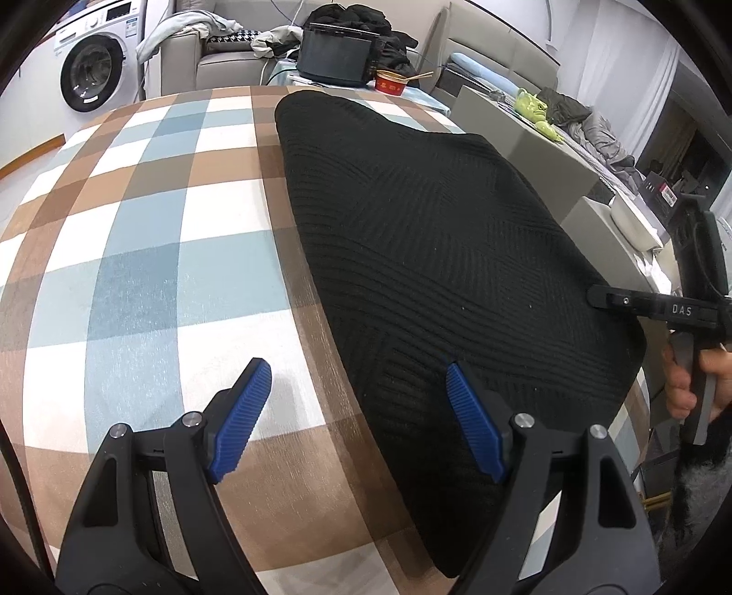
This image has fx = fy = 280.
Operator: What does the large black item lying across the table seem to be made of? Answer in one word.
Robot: Fabric
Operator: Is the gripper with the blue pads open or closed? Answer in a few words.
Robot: It is open.
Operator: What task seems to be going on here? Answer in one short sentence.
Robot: Someone seems to be folding or spreading out a black garment on a table.
Operator: please estimate depth for the black box at pixel 333,55
Round it.
Robot: approximately 70 cm
Operator: So how far away from us is the surface at 206,268 in this picture? Round it.
Robot: approximately 17 cm
Operator: How far off is the checked tablecloth at pixel 137,256 from whoever took this picture? Round it.
Robot: approximately 16 cm
